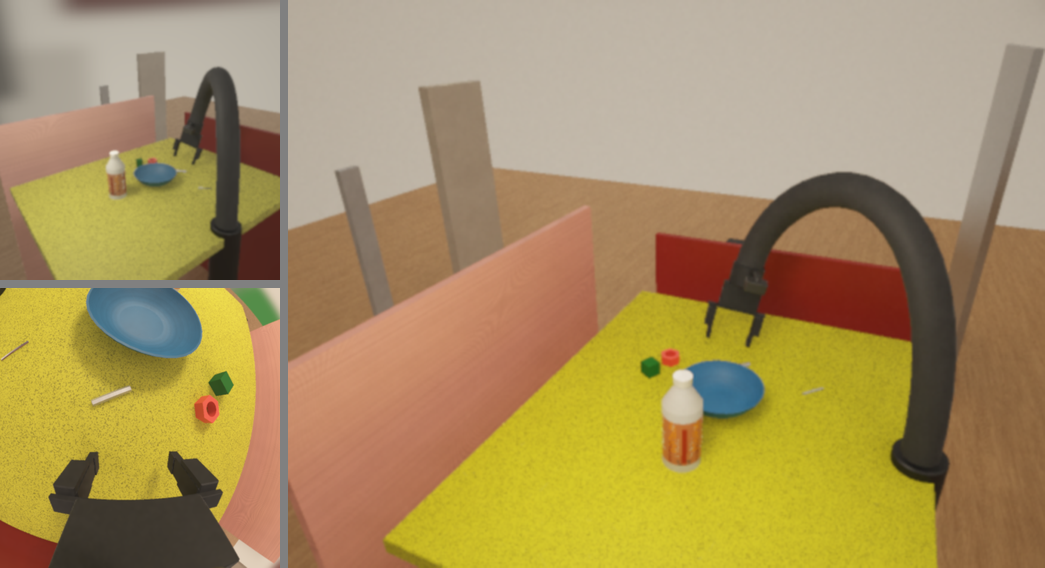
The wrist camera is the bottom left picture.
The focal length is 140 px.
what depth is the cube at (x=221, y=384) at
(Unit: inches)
7.7in
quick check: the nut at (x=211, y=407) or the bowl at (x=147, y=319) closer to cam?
The bowl
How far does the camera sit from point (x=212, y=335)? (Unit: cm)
22.5cm
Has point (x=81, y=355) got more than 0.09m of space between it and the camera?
Yes
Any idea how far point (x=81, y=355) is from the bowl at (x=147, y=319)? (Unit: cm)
12.1cm
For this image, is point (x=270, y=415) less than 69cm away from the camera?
Yes
